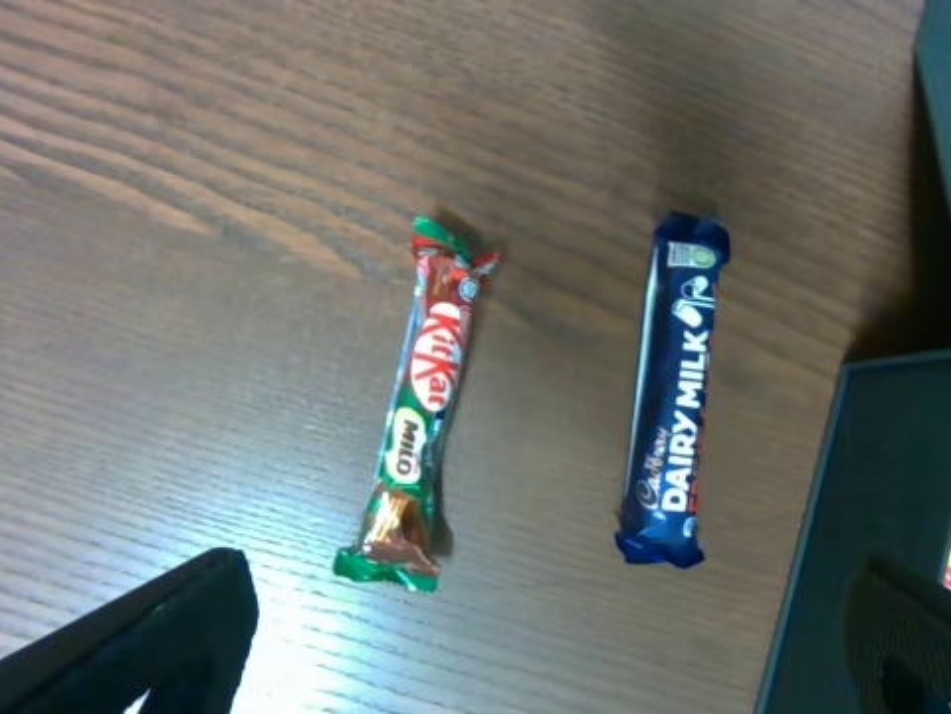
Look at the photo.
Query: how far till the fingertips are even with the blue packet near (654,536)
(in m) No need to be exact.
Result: ~0.13 m
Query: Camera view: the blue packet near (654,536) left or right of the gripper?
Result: right
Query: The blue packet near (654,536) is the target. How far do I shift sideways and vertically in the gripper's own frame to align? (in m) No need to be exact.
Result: right: 0.04 m; down: 0.11 m
